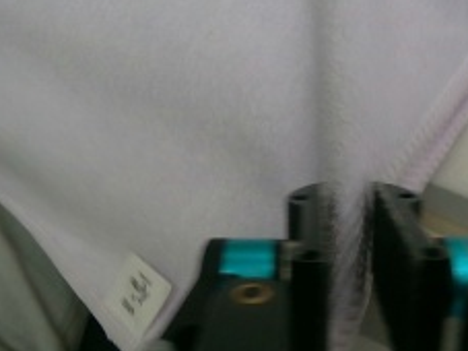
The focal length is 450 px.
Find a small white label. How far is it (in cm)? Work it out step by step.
Pixel: (141, 294)
Edges: (121, 319), (153, 271)
Size in pixels = √((153 - 121)² + (319 - 271)²) = 58 px
Real size ≈ 2.0 cm
Distance = focal length × real size / size in pixels = 450 × 2.0 / 58 = 15.5 cm
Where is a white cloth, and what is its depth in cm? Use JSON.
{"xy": [143, 91], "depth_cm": 17.0}
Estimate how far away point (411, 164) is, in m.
0.118
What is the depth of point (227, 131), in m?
0.148
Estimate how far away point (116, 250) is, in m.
0.160
